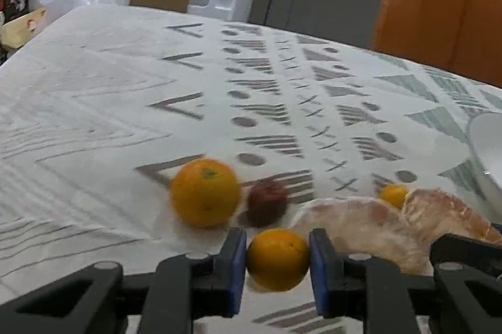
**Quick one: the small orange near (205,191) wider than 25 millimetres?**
Yes

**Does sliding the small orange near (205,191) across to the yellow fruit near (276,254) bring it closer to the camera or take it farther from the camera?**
Closer

